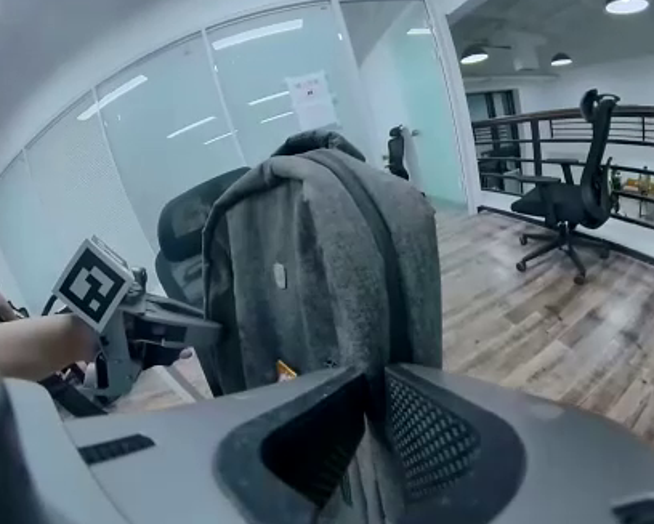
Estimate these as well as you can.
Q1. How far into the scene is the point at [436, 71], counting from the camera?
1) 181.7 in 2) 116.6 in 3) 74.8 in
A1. 3

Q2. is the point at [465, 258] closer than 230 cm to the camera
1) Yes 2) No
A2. 1

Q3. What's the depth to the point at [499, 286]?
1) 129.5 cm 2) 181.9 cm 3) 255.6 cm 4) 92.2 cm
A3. 1

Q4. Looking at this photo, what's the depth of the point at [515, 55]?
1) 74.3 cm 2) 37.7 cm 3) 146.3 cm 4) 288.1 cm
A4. 4

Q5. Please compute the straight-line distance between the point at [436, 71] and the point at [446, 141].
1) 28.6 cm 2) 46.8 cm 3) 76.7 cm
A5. 3

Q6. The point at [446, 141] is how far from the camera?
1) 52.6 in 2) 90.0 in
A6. 2

